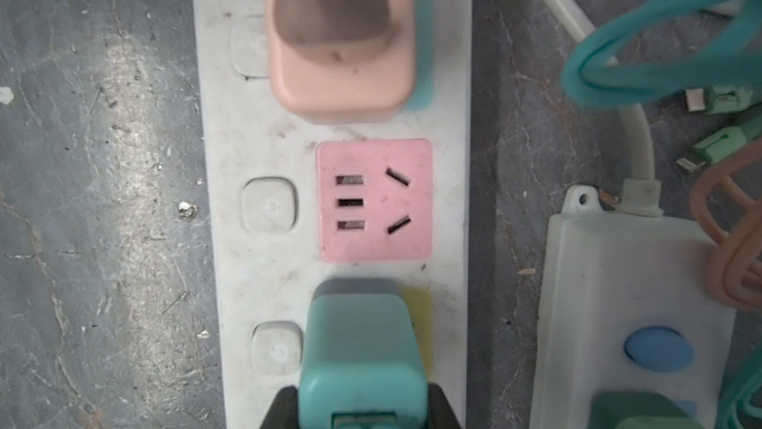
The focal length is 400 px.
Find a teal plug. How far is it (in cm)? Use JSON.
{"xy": [362, 377], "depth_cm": 7.9}
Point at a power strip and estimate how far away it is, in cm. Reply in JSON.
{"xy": [634, 330], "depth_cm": 13.0}
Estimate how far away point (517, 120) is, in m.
0.148
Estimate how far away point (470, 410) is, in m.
0.164
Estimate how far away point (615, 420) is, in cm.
12.1
